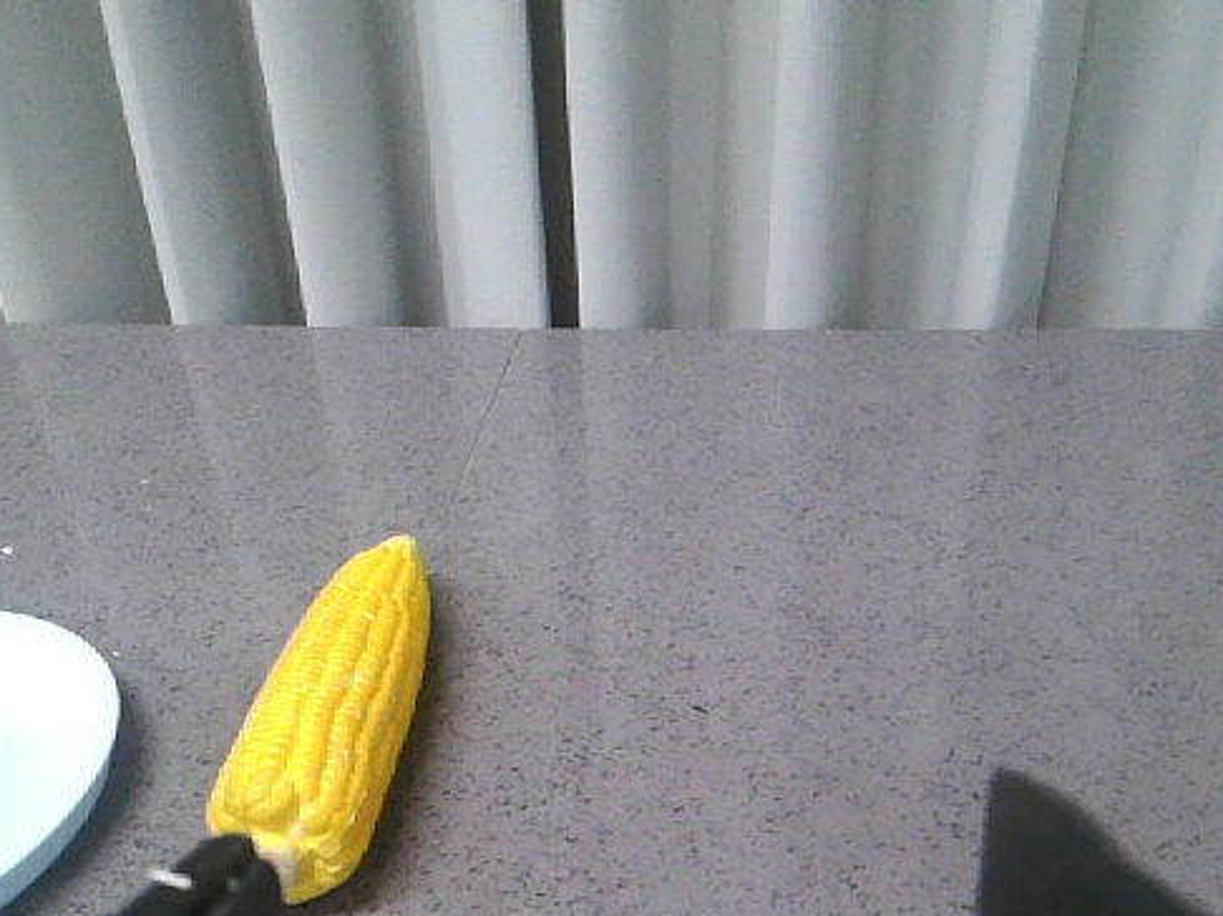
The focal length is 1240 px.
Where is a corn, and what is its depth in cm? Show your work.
Pixel: (305, 778)
Endpoints: (268, 682), (400, 743)
Size in the image = sqrt((400 - 268)**2 + (743 - 682)**2) = 145 px
Physical size ~ 4.6 cm
Depth = focal length * physical size / size in the image = 1240 * 4.6 / 145 = 39.3 cm
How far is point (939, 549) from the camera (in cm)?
53.2
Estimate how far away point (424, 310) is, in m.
0.794
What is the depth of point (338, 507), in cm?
58.1
